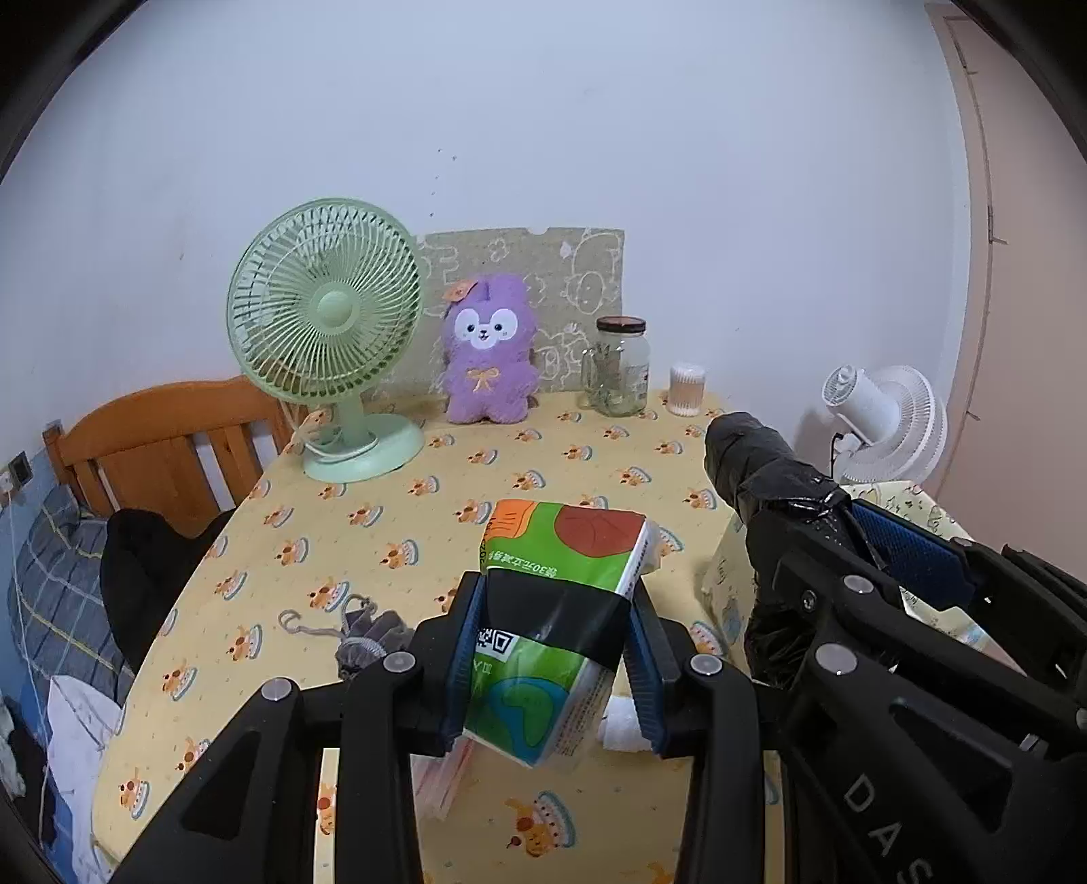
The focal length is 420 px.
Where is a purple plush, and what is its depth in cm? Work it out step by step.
Position in the image: (486, 353)
Edges: (446, 348), (533, 347)
Size in the image = √((533 − 446)² + (348 − 347)²) = 87 px
Real size ≈ 12.6 cm
Depth = focal length × real size / size in the image = 420 × 12.6 / 87 = 60.8 cm
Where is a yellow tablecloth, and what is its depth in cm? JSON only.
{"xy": [421, 523], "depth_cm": 39.9}
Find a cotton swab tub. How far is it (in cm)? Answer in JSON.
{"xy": [687, 392], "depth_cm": 60.5}
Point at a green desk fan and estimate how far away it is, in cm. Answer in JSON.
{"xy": [325, 333], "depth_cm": 34.4}
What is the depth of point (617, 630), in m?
0.095
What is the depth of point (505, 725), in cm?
8.1
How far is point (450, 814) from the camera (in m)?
0.168
